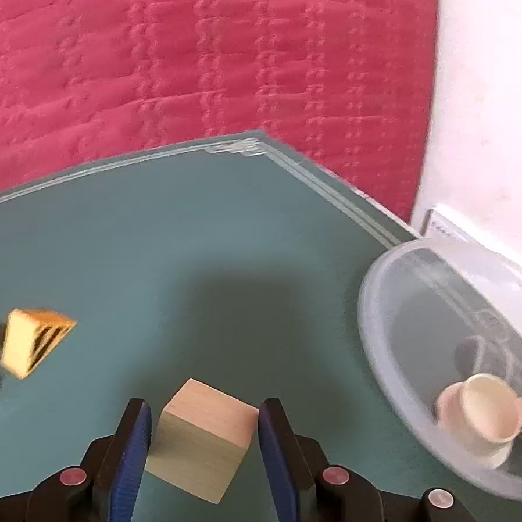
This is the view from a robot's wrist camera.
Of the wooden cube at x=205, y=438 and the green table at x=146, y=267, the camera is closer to the wooden cube.
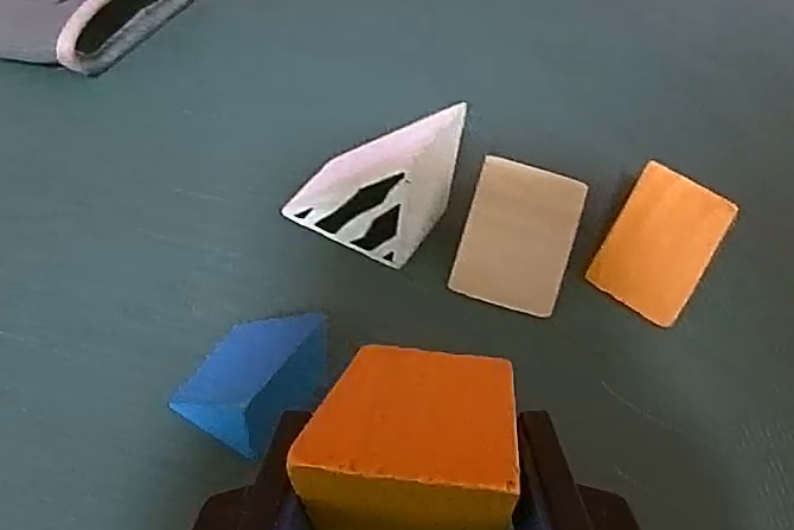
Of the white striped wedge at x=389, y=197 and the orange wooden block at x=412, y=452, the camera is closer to the orange wooden block.
